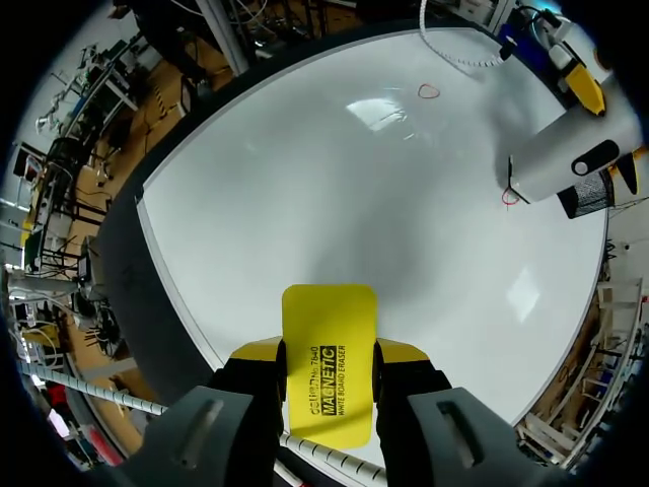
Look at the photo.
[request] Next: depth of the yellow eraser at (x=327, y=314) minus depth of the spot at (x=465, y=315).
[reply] about -0.063 m
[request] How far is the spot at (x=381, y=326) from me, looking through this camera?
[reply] about 0.165 m
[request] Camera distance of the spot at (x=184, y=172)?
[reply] about 0.198 m
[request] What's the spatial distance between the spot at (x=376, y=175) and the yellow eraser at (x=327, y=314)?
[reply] about 0.136 m
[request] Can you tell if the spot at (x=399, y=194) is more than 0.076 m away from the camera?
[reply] yes
